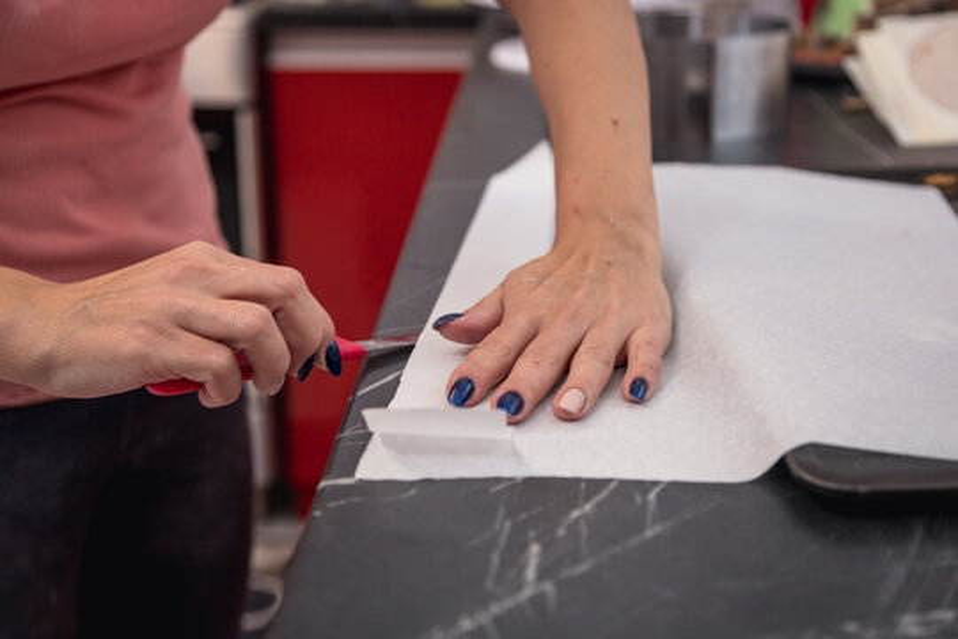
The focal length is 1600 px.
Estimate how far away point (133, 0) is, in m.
1.057
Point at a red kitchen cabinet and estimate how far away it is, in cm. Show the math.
Pixel: (346, 189)
Opposite edges: (300, 508), (375, 29)
Size in pixels = sqrt((375 - 300)**2 + (508 - 29)**2) = 485 px
Real size ~ 71.1 cm
Distance = focal length * real size / size in pixels = 1600 * 71.1 / 485 = 234.6 cm
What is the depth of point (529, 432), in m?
0.897
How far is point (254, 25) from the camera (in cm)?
224.8
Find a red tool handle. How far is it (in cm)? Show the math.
Pixel: (245, 370)
Opposite edges: (149, 391), (362, 347)
Size in pixels = sqrt((362 - 149)**2 + (391 - 347)**2) = 217 px
Real size ~ 13.1 cm
Distance = focal length * real size / size in pixels = 1600 * 13.1 / 217 = 96.6 cm
